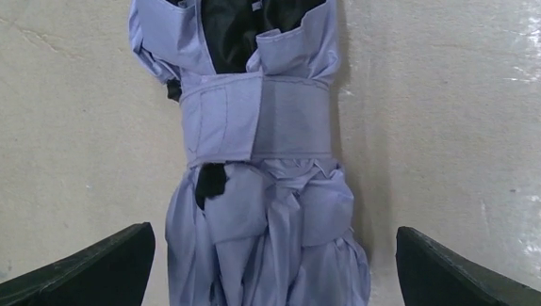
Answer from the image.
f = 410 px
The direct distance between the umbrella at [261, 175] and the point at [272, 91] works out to 1.1 inches.
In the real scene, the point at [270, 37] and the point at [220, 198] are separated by 2.2 inches, point to point.
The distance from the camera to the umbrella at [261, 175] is 5.4 inches.
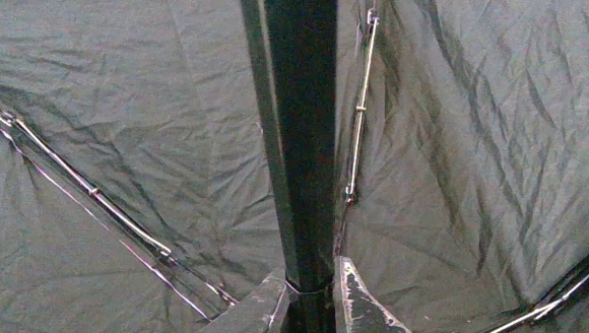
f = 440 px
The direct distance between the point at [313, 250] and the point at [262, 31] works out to 1.8 inches.
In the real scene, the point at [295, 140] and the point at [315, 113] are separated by 0.2 inches, point to point.
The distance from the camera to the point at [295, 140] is 2.5 inches.
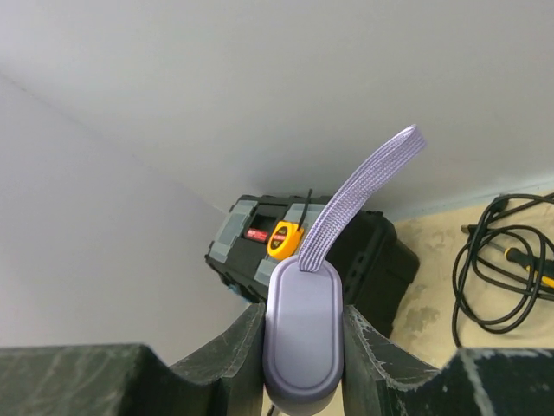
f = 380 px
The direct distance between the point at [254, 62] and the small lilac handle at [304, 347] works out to 19.4 inches.
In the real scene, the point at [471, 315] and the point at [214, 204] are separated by 28.5 inches, point to point.
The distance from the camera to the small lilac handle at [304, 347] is 4.4 inches.
